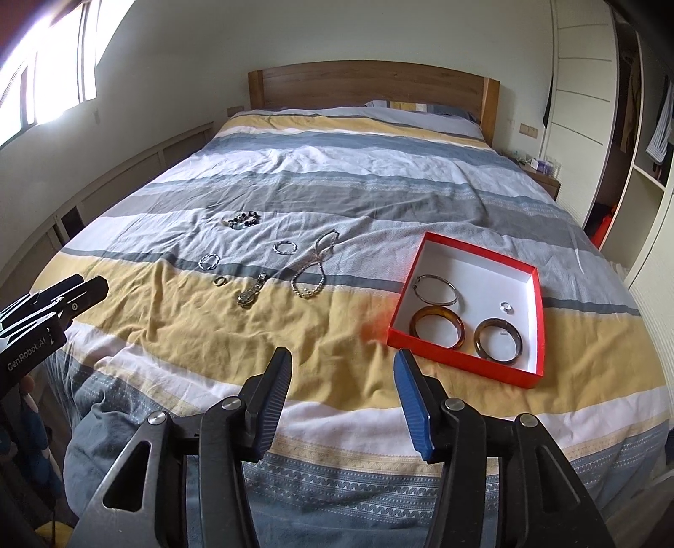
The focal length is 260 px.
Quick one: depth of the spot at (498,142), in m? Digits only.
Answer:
1.51
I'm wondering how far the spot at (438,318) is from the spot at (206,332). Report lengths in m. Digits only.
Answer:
0.31
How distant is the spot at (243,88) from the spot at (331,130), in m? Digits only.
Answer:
1.12
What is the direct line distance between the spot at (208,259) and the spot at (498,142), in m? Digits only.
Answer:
2.09
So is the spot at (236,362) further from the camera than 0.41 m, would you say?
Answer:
No.
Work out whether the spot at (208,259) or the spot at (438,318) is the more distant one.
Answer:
spot at (208,259)
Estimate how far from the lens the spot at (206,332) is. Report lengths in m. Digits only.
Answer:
0.30
